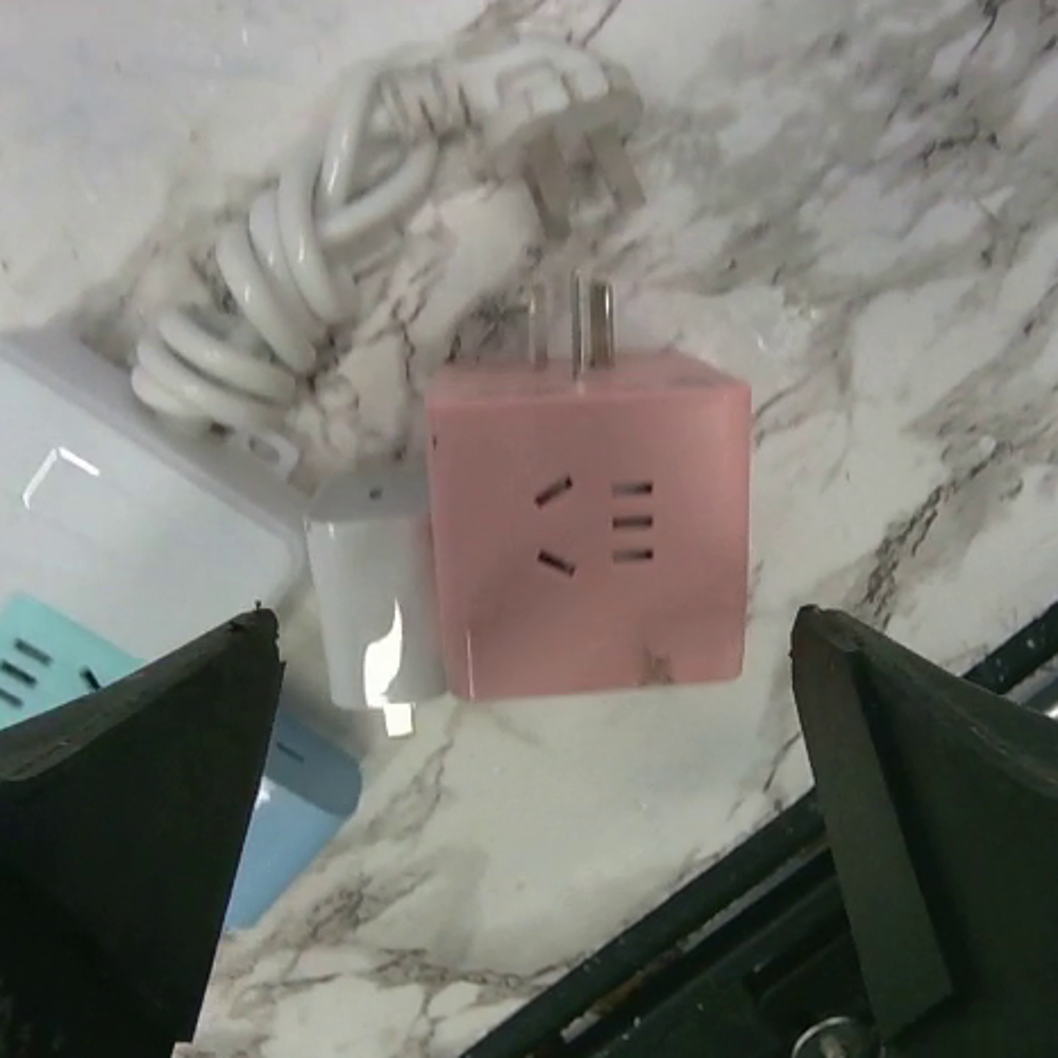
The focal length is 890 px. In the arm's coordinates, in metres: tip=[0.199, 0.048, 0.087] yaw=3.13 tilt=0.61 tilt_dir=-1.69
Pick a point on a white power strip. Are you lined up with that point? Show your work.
White power strip: at (48, 534)
Going straight down, the gripper lands at: (538, 596)
Gap right in the image: about -0.101 m
Gap up in the image: about 0.009 m
Image right, in the arm's axes = (cos(yaw), sin(yaw)) = (cos(3.13), sin(3.13)) = (-1.000, 0.012)
Image up, in the arm's axes = (-sin(yaw), cos(yaw)) = (-0.012, -1.000)
Move = gap right * image right + gap up * image up = -0.101 * (-1.000, 0.012) + 0.009 * (-0.012, -1.000) = (0.101, -0.010) m
Goal = tip + move = (0.199, 0.048) + (0.101, -0.010) = (0.300, 0.038) m
Distance to move = sqrt(0.101^2 + (-0.010)^2) = 0.101 m
Lined up (within 0.02 m)? 0.101 >= 0.02, so no
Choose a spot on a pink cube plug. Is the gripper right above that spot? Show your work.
Pink cube plug: at (586, 525)
Going straight down, the gripper lands at: (538, 596)
Gap right in the image: about 0.009 m
Gap up in the image: about 0.014 m
Image right, in the arm's axes = (cos(yaw), sin(yaw)) = (cos(3.13), sin(3.13)) = (-1.000, 0.012)
Image up, in the arm's axes = (-sin(yaw), cos(yaw)) = (-0.012, -1.000)
Move = gap right * image right + gap up * image up = 0.009 * (-1.000, 0.012) + 0.014 * (-0.012, -1.000) = (-0.009, -0.014) m
Goal = tip + move = (0.199, 0.048) + (-0.009, -0.014) = (0.190, 0.034) m
Distance to move = sqrt((-0.009)^2 + (-0.014)^2) = 0.017 m
Lined up (within 0.02 m)? 0.017 < 0.02, so yes
